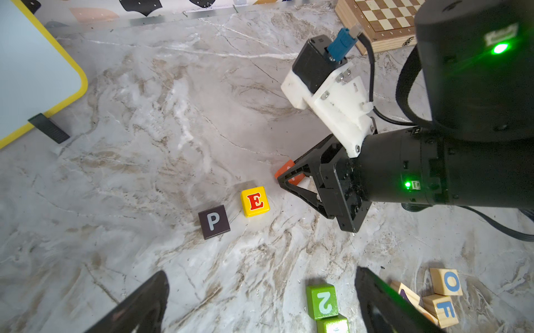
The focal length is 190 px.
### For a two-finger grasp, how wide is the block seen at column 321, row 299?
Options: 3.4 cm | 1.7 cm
3.4 cm

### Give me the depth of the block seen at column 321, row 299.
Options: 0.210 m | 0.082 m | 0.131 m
0.210 m

